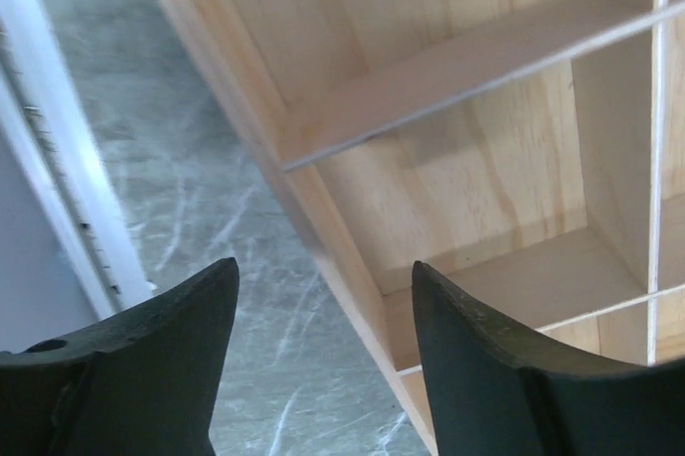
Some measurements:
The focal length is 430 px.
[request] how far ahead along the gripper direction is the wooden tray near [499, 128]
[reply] 59 millimetres
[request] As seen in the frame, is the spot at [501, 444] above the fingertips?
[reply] no
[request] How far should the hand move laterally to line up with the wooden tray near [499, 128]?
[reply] 70 millimetres right
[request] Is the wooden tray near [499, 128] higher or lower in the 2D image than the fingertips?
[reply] higher
